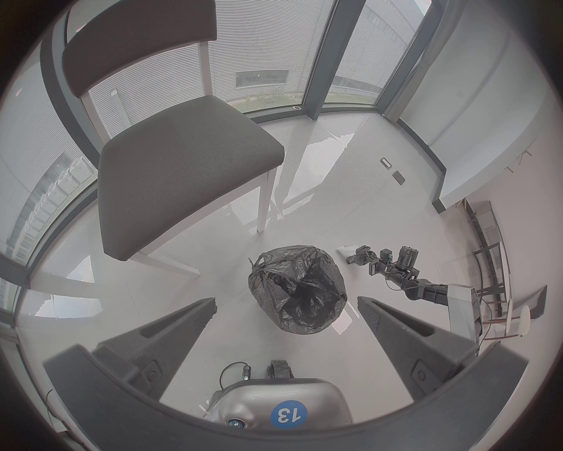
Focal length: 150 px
- pixel [263, 240] vs pixel [204, 208] nearer: pixel [204, 208]
- measured depth of pixel [320, 332]: 21.7 inches
- pixel [340, 225] / pixel [320, 332] distance: 20.6 inches
- farther from camera (pixel [325, 305] vs pixel [378, 278]): pixel [378, 278]
- pixel [162, 107] depth (from camera): 21.3 inches
